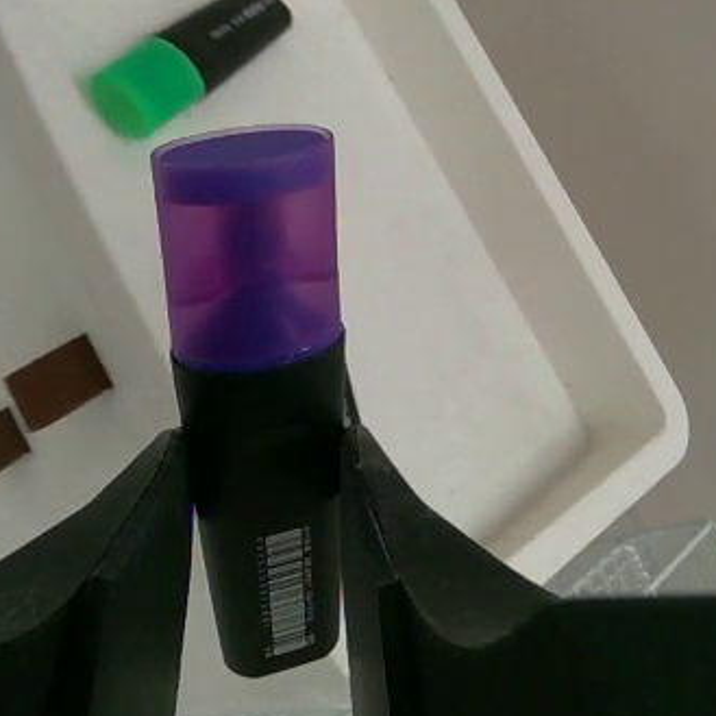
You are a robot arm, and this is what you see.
Operator: Suppose a fan blew on the green highlighter @ <142, 90> from the side that faces away from the centre of the picture. Which way would it get pushed, left or right?
Robot: right
Operator: Towing the purple highlighter @ <247, 196> and the green highlighter @ <142, 90> away from the lens together, is the green highlighter @ <142, 90> the trailing one?
Robot: no
Operator: Does the purple highlighter @ <247, 196> fall short of being as close to the camera as the green highlighter @ <142, 90>?
Robot: no
